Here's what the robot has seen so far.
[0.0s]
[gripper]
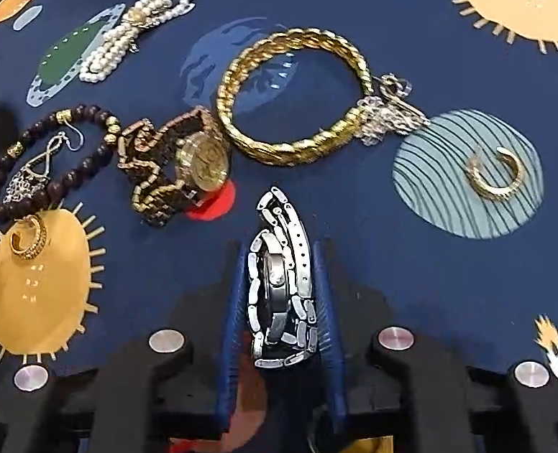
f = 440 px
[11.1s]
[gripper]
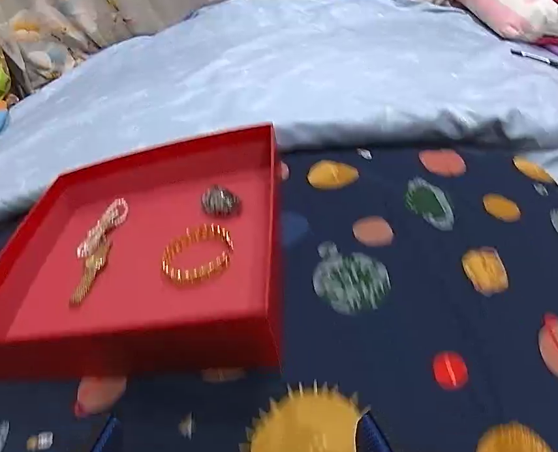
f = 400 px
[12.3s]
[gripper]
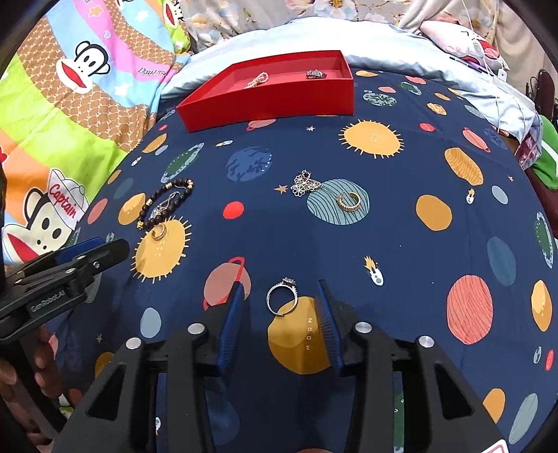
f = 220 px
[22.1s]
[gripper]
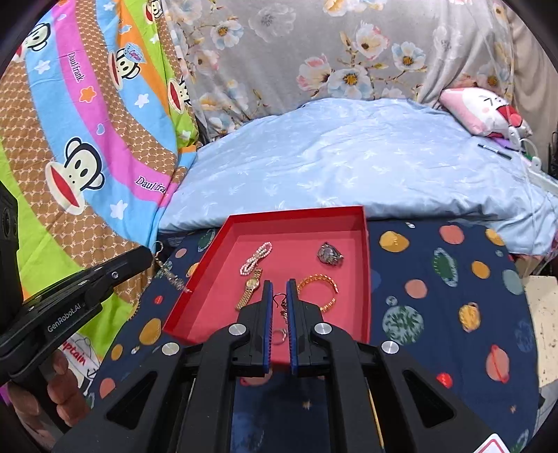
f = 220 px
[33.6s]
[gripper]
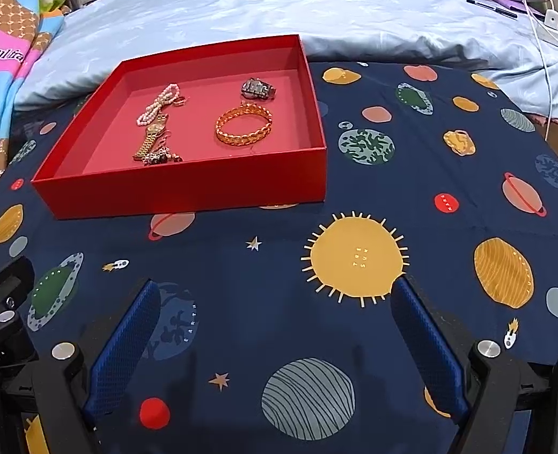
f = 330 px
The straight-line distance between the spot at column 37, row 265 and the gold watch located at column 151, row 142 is 16.5 centimetres.
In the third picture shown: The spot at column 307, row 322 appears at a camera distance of 12.1 centimetres.
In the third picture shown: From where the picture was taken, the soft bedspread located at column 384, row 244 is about 13.7 centimetres away.
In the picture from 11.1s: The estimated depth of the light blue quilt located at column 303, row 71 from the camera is 56.9 centimetres.
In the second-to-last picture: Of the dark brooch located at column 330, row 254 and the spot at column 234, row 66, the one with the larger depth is the spot at column 234, row 66.
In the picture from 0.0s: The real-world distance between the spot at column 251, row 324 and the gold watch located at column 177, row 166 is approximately 5.6 centimetres.
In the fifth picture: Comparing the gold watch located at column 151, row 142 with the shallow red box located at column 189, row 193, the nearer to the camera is the shallow red box.
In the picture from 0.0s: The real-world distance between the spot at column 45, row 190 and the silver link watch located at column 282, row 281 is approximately 11.0 centimetres.
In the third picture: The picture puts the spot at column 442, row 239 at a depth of 12.8 centimetres.
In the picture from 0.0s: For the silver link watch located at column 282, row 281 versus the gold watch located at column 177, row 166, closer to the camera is the silver link watch.
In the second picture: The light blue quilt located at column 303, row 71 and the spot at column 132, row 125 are 25.2 centimetres apart.
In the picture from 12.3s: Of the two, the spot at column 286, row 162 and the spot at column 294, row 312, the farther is the spot at column 286, row 162.
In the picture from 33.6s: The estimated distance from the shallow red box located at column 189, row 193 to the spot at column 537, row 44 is 65.5 centimetres.
